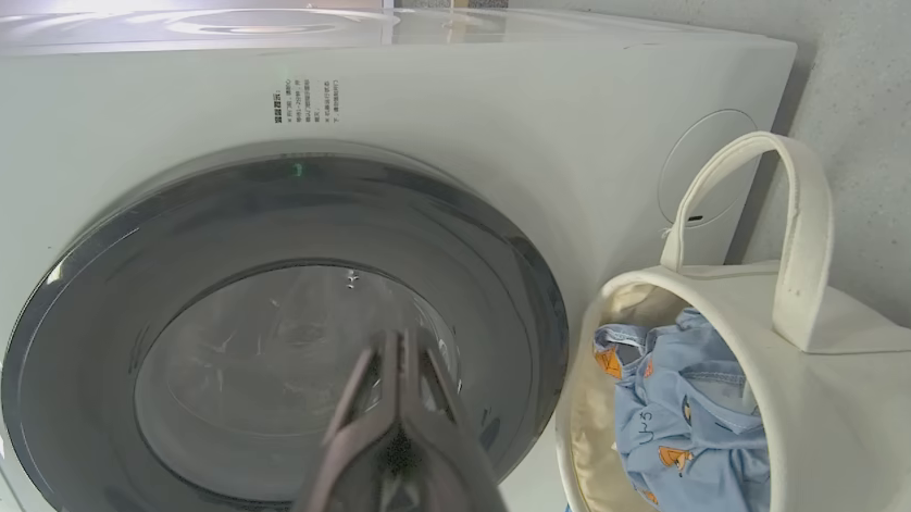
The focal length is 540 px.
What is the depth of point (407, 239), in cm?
38.5
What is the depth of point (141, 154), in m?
0.349
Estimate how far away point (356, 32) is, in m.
0.429
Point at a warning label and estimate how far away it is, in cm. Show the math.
Position in the image: (310, 97)
Edges: (272, 100), (339, 100)
Size in pixels = 339 - 272 = 67 px
Real size ≈ 4.4 cm
Depth = focal length * real size / size in pixels = 540 * 4.4 / 67 = 35.5 cm
